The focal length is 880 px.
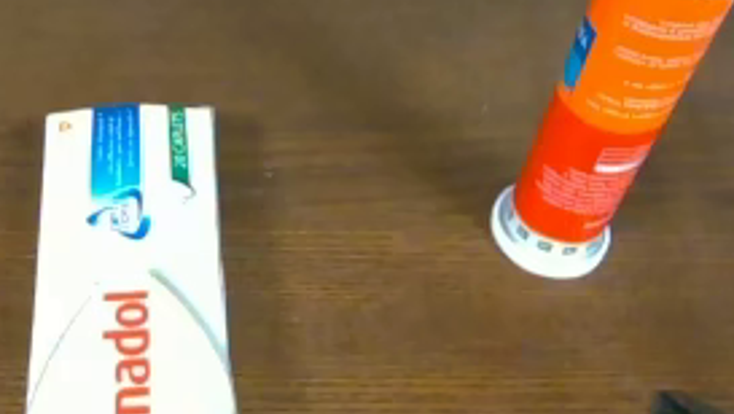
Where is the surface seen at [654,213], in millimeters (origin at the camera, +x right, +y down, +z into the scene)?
(89, 1, 296)

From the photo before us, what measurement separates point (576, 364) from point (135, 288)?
0.407 ft

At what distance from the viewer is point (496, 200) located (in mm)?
290

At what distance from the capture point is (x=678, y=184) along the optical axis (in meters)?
0.30

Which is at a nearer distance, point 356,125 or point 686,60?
point 686,60

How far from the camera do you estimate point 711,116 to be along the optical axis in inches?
12.80

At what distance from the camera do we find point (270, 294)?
259mm

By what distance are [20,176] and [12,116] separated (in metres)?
0.03

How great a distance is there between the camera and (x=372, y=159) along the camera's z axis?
11.61 inches

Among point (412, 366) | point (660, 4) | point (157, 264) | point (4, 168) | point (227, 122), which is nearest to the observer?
point (660, 4)

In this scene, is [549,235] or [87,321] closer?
[87,321]

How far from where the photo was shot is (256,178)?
28.4 centimetres

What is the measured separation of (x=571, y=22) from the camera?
0.35 meters

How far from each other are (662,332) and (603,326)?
0.02 meters

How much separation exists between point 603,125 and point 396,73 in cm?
11.0

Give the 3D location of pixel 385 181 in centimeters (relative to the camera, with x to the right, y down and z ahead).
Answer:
(0.5, -0.9, 29.0)

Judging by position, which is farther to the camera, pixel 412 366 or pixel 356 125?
pixel 356 125

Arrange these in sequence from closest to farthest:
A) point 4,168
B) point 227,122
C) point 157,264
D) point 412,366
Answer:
1. point 157,264
2. point 412,366
3. point 4,168
4. point 227,122

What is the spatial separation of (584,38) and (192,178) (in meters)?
0.11

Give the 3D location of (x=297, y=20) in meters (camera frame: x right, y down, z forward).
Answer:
(-0.027, -0.072, 0.333)

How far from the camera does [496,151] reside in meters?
0.30

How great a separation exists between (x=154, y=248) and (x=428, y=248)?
88 mm

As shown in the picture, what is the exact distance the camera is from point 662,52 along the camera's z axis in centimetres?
20.5
